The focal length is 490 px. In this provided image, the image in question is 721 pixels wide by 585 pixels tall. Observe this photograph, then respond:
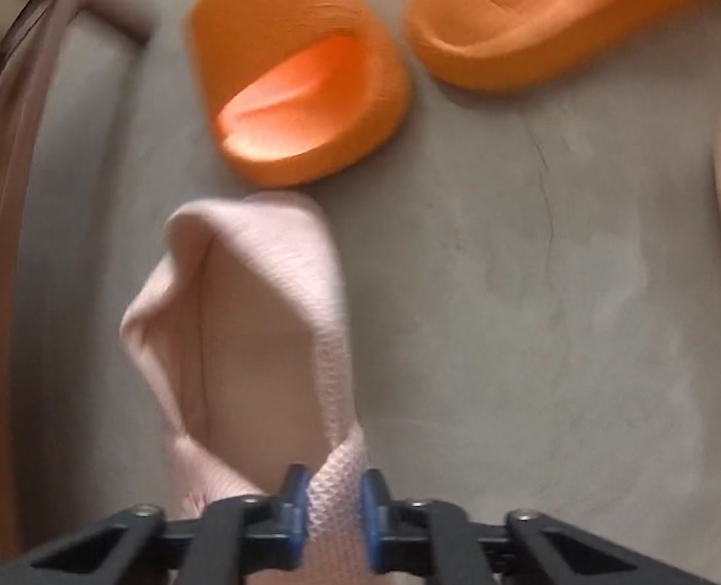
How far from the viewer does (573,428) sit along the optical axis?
0.583 ft

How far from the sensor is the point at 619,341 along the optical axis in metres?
0.177

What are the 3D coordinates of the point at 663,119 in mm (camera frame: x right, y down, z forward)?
(137, -84, 185)

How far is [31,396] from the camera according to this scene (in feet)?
1.259

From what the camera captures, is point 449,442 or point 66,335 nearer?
point 449,442

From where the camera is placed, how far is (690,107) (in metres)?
0.179

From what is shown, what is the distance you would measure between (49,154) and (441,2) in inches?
19.10

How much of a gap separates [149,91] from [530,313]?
0.375m

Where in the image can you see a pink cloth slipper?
[242, 335]

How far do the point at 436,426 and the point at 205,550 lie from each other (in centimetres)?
14.6

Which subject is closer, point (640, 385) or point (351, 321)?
point (640, 385)

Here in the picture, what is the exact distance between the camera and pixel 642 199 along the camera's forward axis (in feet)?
0.605

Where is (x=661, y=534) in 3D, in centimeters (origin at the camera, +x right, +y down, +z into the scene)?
(11.9, 8.9, 14.9)

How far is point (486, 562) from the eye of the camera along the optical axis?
0.071 m

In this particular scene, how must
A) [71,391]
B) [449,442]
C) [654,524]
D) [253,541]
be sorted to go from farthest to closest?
[71,391]
[449,442]
[654,524]
[253,541]

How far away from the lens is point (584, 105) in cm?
20.4

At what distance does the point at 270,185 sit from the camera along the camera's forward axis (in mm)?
270

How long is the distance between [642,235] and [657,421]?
0.076 meters
